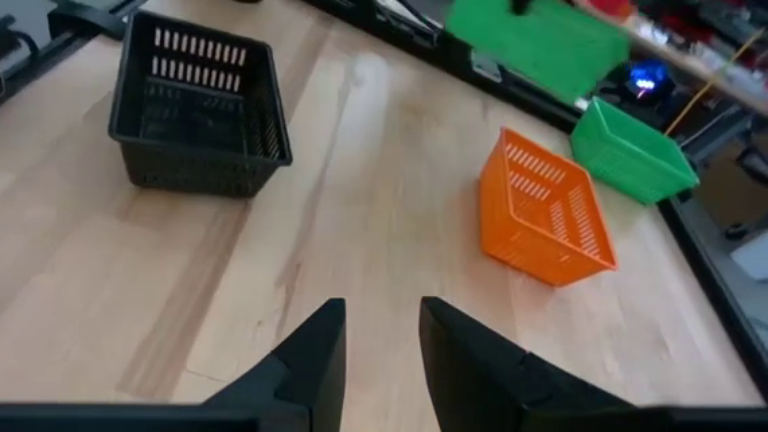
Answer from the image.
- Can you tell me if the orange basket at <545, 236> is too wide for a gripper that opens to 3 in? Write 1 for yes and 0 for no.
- 1
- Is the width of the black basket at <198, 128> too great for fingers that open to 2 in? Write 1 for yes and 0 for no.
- 1
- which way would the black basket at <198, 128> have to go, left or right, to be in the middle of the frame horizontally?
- Right
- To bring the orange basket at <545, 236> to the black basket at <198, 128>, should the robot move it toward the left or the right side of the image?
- Left
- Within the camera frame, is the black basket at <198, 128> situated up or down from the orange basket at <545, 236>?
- Up
